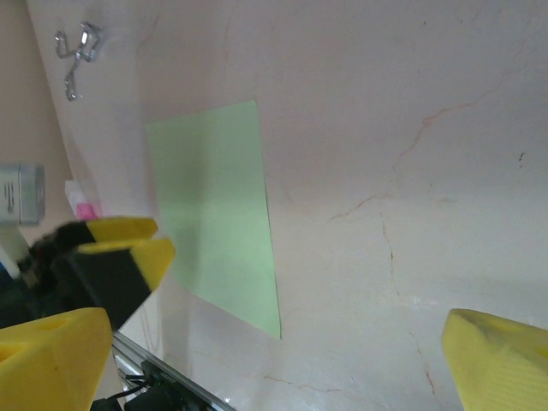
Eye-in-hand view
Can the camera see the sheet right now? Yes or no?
Yes.
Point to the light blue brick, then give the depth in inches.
There isn't a light blue brick in this view.
